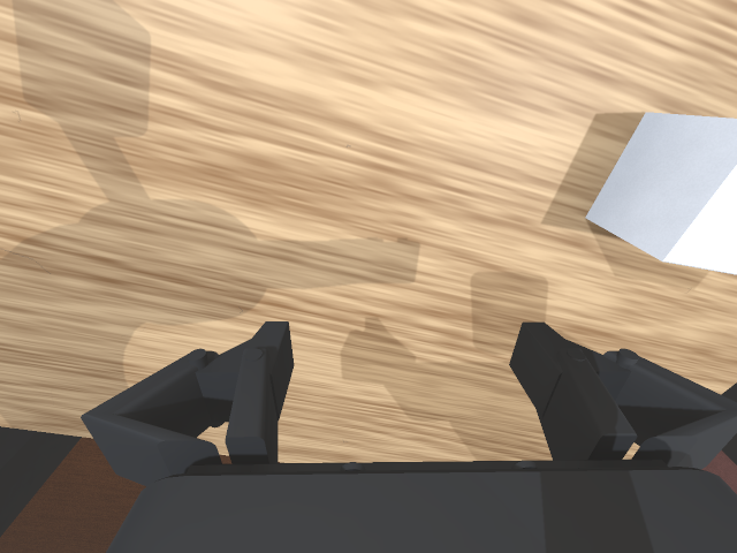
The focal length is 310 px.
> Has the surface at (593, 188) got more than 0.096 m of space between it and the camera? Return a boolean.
true
